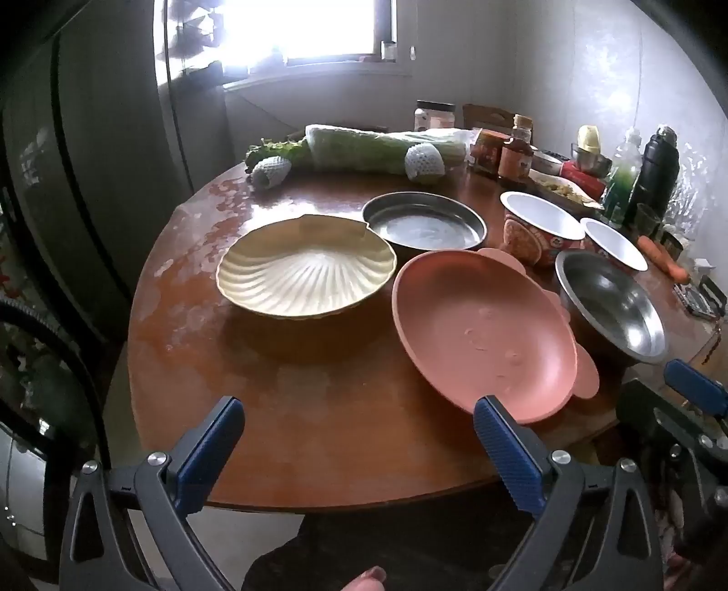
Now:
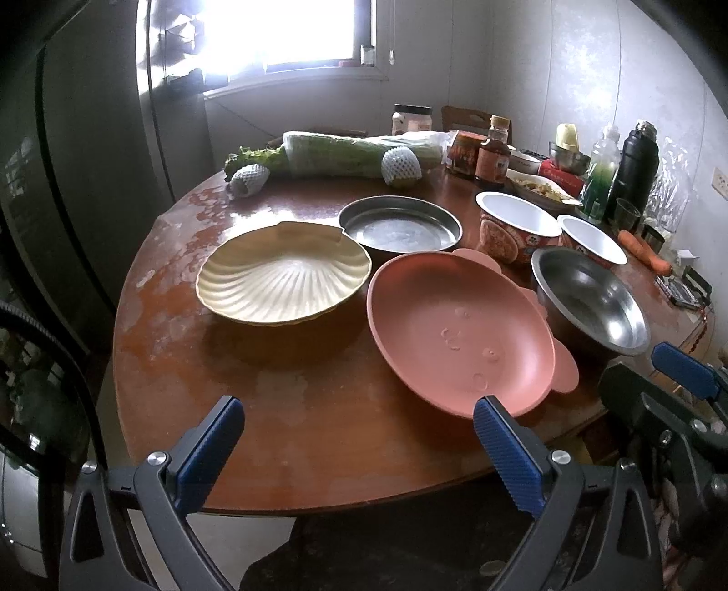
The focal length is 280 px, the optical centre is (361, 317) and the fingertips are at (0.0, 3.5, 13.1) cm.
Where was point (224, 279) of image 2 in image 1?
[245, 271]
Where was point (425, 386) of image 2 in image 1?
[449, 386]
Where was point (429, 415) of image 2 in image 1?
[452, 416]
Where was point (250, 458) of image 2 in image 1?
[269, 454]
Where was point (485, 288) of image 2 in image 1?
[509, 289]
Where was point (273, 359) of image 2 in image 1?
[295, 353]
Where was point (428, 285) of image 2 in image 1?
[453, 283]
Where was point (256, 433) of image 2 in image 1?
[276, 430]
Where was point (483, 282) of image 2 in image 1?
[507, 283]
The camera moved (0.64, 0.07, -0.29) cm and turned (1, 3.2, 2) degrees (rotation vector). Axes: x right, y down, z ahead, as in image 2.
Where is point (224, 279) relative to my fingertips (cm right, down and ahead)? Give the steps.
Same point in image 1: (245, 271)
Lens distortion: small
Without the rotation = (245, 271) rotated by (-1, -3.2, -2) degrees = (225, 279)
Disparity in x = 225 - 224 = 1 px, too small to triangulate
Depth by eye ≈ 23.2 cm
Right of the camera ≈ -12.6 cm
Down from the camera ≈ -3.5 cm
From the fingertips = (right, down, depth) - fingertips = (-12.6, -3.5, 23.2) - (0.0, 3.5, 13.1) = (-12.6, -7.0, 10.1) cm
Between the fingers? no
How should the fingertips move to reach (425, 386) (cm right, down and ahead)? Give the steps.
Same point in image 1: (449, 386)
Lens distortion: too large to triangulate
Depth by eye ≈ 16.2 cm
Right of the camera = (x - centre x) * depth / focal length = (425 - 361) * 16.2 / 280 = 3.7 cm
Down from the camera = (y - centre y) * depth / focal length = (386 - 317) * 16.2 / 280 = 4.0 cm
From the fingertips = (right, down, depth) - fingertips = (3.7, 4.0, 16.2) - (0.0, 3.5, 13.1) = (3.7, 0.5, 3.1) cm
Between the fingers? no
